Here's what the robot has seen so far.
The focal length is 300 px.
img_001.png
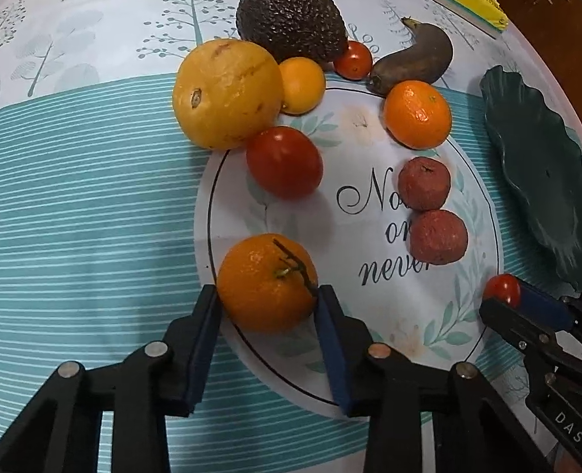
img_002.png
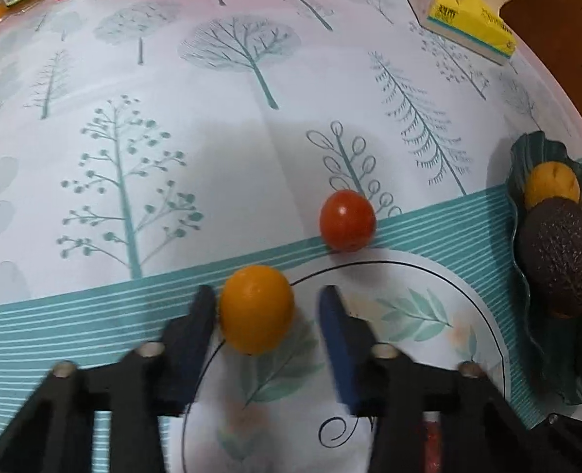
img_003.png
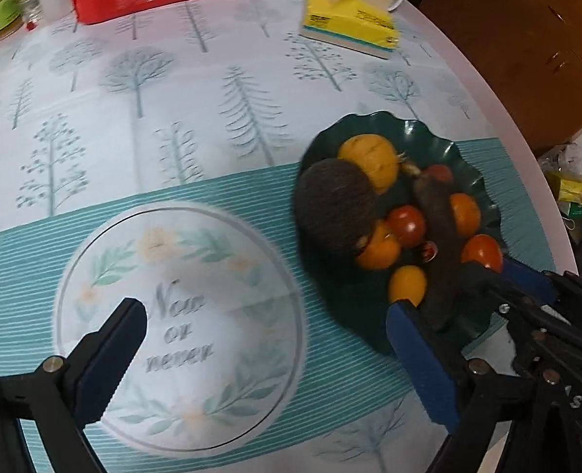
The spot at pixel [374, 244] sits 21.6 cm from the camera.
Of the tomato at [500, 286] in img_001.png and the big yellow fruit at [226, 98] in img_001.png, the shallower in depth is the big yellow fruit.
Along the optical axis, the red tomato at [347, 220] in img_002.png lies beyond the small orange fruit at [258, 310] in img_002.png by 2.4 cm.
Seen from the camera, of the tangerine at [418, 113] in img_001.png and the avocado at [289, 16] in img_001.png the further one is the tangerine.
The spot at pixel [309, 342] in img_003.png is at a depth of 21.8 cm.
